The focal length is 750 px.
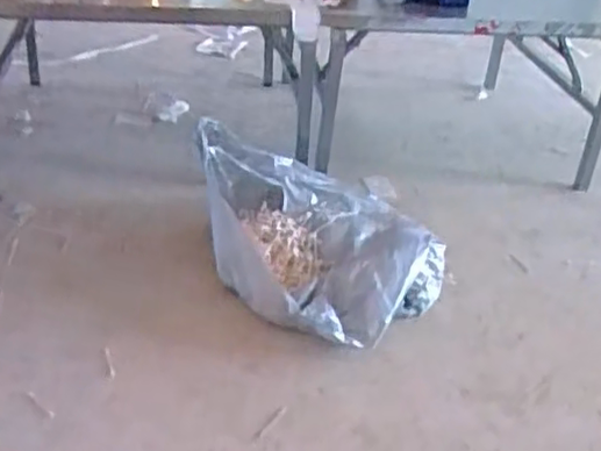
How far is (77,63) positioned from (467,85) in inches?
50.02

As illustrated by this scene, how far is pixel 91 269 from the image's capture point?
168.8 centimetres

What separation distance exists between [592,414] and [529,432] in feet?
0.515

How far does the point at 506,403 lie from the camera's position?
1.339 meters

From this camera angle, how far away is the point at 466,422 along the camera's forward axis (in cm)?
130.7

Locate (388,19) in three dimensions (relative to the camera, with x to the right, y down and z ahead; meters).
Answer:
(0.207, -0.482, 1.756)

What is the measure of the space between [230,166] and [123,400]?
1.823 feet

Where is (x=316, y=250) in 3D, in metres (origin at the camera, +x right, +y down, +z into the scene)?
(0.034, 0.052, 1.541)

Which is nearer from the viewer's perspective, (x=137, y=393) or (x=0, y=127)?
(x=137, y=393)

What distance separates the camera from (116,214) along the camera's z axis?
1819 mm

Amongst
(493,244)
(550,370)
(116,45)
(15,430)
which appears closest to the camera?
(15,430)

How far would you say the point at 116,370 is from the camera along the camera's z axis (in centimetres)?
138.0

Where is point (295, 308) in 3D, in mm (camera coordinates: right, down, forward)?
(-9, 158, 1417)

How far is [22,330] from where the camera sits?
1469 mm

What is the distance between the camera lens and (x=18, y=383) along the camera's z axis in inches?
51.66

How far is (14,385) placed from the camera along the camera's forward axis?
51.34 inches

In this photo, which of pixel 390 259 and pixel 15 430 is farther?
pixel 390 259

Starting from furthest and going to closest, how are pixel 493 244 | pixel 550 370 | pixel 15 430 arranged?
1. pixel 493 244
2. pixel 550 370
3. pixel 15 430

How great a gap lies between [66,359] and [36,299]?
0.258 meters

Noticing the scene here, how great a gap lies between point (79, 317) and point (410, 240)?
706mm

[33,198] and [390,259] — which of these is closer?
[390,259]

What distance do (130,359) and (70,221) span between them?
0.484 m

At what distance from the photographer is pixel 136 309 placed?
1.591m
